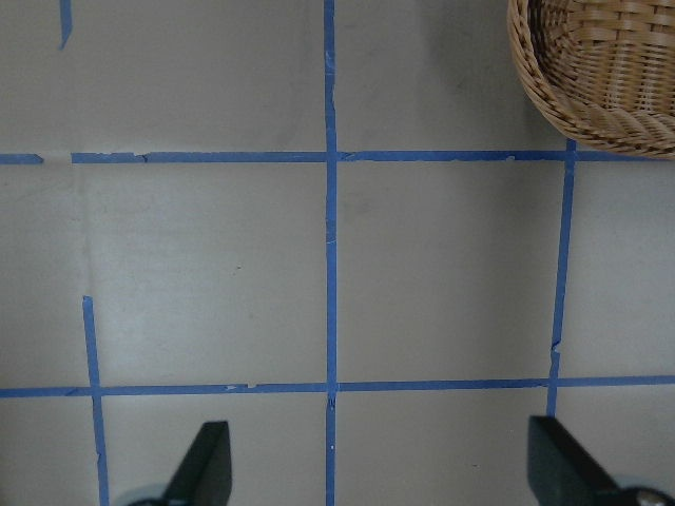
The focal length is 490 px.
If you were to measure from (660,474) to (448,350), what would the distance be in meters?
0.292

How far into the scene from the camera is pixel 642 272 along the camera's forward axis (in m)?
0.508

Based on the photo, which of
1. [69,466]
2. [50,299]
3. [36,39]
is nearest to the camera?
[36,39]

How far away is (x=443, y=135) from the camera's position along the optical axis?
1.564 feet

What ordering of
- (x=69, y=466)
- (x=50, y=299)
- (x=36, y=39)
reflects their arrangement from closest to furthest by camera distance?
(x=36, y=39), (x=50, y=299), (x=69, y=466)

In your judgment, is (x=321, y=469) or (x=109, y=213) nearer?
(x=109, y=213)

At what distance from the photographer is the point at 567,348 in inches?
20.44

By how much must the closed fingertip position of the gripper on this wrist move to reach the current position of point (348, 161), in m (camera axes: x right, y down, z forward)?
(-0.003, -0.147, 0.318)

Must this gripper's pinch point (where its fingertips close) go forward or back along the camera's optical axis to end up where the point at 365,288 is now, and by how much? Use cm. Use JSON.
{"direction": "forward", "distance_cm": 34.0}

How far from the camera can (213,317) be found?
0.501m

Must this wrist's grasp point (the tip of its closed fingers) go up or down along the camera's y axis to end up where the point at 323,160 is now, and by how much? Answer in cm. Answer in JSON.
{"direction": "up", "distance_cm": 14.7}

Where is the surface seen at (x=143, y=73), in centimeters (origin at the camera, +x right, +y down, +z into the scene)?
(-18.3, -16.8, 45.8)

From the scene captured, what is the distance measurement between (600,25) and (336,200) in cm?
29.2

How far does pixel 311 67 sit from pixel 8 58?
0.924 ft

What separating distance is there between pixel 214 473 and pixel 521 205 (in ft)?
1.425

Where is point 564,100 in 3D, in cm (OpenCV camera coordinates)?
(20.5, -13.9, 44.7)

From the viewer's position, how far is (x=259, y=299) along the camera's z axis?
0.499 metres

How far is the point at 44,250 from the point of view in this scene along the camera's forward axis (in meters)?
0.484

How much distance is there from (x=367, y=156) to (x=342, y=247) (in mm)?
93

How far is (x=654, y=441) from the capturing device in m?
0.542

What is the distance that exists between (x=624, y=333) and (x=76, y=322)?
0.570 metres

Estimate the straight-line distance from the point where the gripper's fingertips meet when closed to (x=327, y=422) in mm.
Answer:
386

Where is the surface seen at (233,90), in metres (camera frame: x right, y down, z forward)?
(-0.100, -0.154, 0.463)

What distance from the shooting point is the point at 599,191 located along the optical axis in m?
0.491

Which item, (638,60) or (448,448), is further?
(448,448)

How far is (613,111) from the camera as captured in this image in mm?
463

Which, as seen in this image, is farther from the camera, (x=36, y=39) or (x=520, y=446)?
(x=520, y=446)
